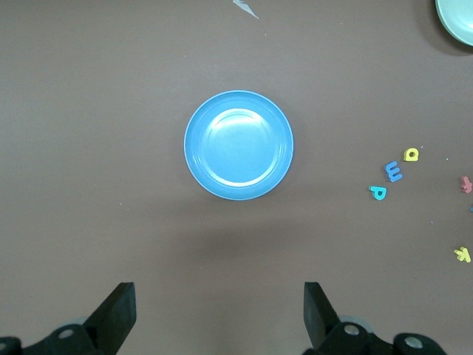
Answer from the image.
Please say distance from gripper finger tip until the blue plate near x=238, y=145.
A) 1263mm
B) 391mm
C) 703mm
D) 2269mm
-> B
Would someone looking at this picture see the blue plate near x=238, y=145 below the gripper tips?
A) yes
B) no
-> B
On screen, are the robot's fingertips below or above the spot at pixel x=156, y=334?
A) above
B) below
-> A
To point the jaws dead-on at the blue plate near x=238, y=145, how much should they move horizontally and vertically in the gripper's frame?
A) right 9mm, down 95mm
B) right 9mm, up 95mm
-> B
